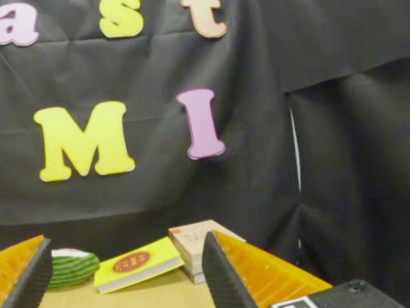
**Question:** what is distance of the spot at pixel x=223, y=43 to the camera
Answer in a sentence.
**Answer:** As far as I can tell, the spot at pixel x=223, y=43 is 48.0 inches from the camera.

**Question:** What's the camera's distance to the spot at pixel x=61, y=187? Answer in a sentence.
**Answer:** The depth of the spot at pixel x=61, y=187 is 37.7 inches.

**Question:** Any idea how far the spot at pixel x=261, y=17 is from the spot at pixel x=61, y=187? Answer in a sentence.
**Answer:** In the real scene, the spot at pixel x=261, y=17 and the spot at pixel x=61, y=187 are separated by 49.2 inches, point to point.

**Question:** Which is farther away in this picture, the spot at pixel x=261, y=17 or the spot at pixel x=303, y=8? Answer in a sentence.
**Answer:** Depth comparison of the spot at pixel x=261, y=17 and the spot at pixel x=303, y=8: the farther is the spot at pixel x=261, y=17.

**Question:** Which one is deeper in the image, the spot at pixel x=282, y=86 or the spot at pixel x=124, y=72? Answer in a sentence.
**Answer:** In this photo, of the spot at pixel x=124, y=72 and the spot at pixel x=282, y=86, the more distant one is the spot at pixel x=282, y=86.

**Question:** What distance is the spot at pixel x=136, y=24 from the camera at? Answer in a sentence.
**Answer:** The camera is separated from the spot at pixel x=136, y=24 by 42.9 inches.

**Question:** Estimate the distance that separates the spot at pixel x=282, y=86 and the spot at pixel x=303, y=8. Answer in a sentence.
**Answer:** The real-world distance between the spot at pixel x=282, y=86 and the spot at pixel x=303, y=8 is approximately 16.3 inches.

